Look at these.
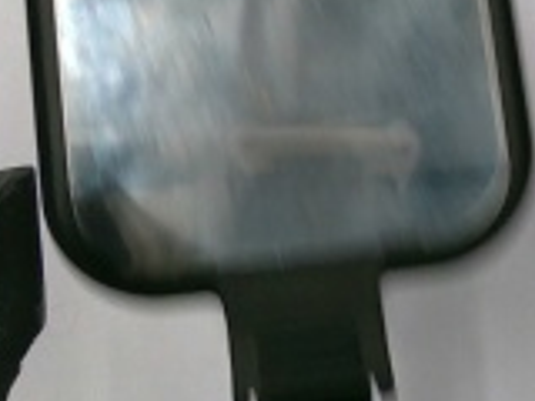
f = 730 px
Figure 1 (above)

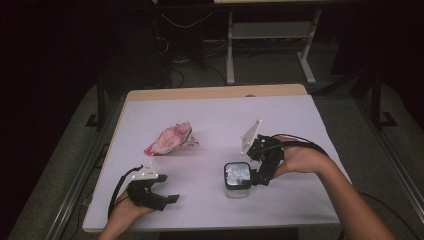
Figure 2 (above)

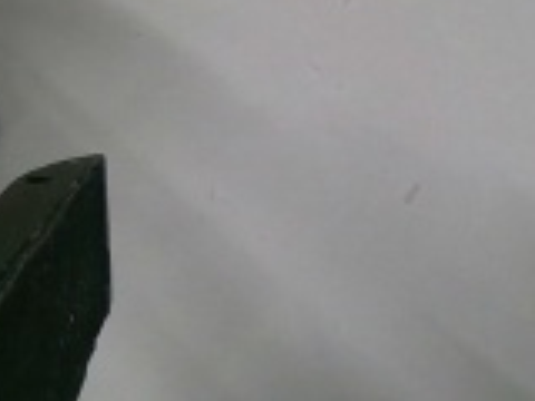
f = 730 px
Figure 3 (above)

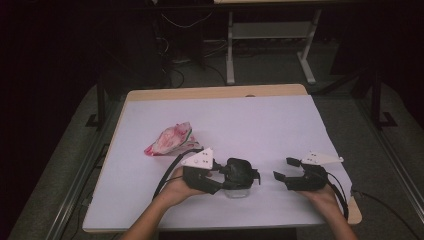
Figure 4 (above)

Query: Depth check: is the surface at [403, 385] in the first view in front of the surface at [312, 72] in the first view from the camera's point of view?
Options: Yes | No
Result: No
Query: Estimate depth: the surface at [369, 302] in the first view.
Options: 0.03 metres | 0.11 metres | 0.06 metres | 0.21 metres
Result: 0.11 metres
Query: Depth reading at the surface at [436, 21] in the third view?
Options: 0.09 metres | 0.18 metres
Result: 0.18 metres
